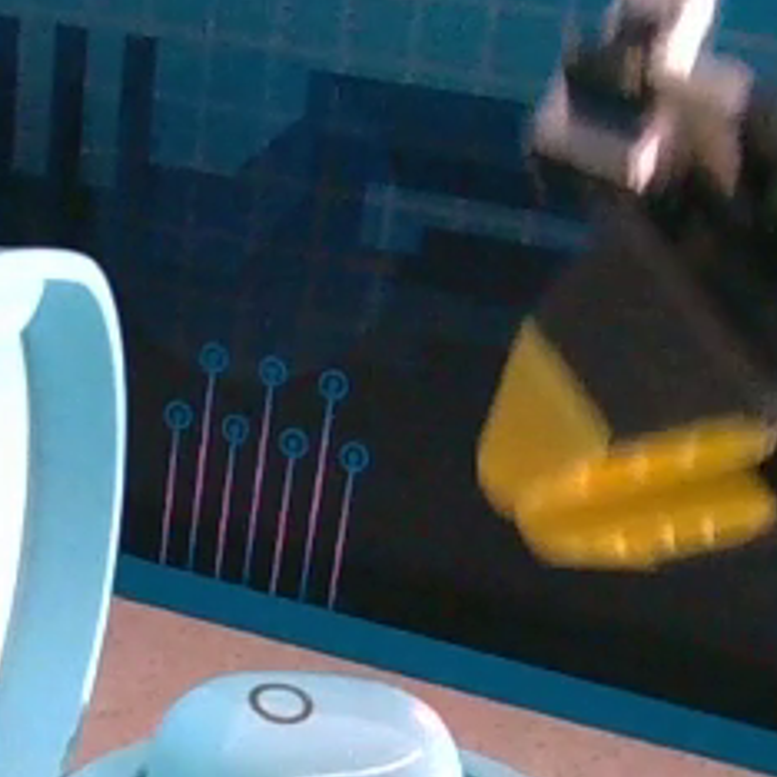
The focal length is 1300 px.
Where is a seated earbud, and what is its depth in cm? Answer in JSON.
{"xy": [277, 768], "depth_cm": 9.3}
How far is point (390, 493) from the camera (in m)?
0.737
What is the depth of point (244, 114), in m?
0.699
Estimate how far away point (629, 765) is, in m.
0.637
